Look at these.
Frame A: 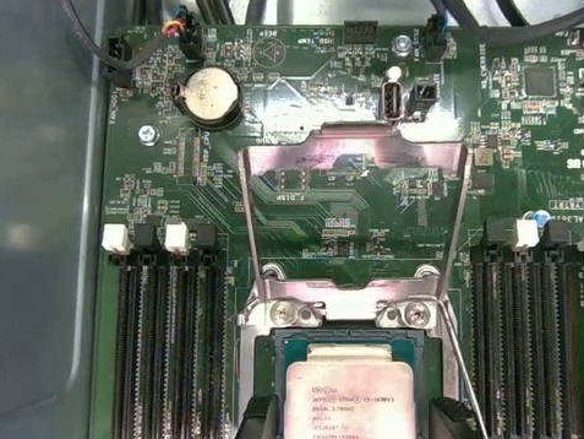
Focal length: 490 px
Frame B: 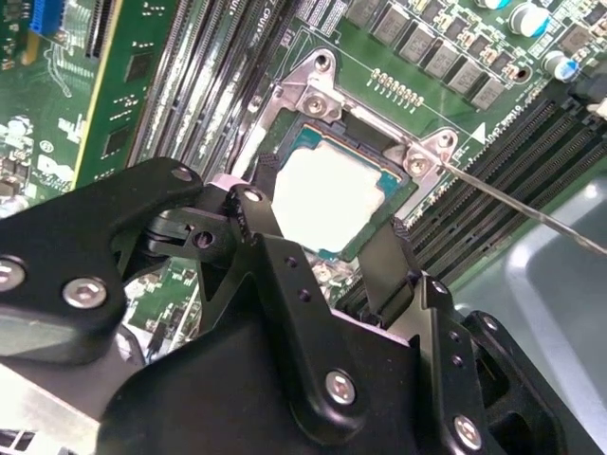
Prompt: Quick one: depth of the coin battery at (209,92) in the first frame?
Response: approximately 17.9cm

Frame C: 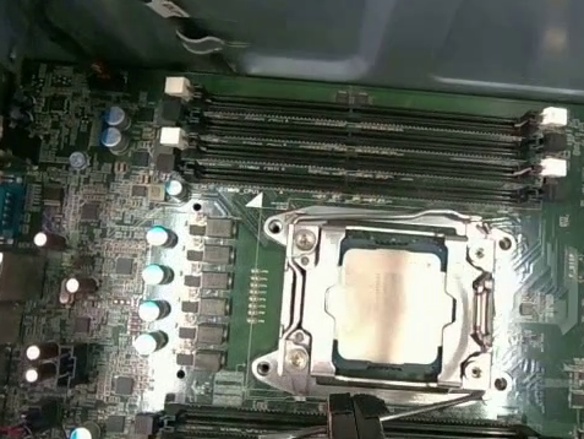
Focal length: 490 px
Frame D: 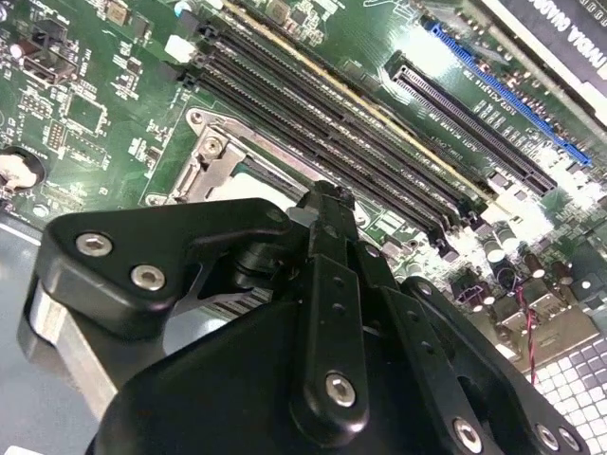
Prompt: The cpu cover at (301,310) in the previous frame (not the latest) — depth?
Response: approximately 18.8cm

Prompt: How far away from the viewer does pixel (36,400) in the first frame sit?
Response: approximately 14.6cm

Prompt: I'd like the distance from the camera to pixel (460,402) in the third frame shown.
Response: approximately 18.5cm

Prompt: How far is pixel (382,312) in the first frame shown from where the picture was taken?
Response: approximately 16.5cm

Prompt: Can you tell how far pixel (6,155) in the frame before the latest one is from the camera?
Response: approximately 18.9cm

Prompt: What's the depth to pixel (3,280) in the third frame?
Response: approximately 17.2cm

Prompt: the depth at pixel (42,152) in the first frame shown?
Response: approximately 15.1cm

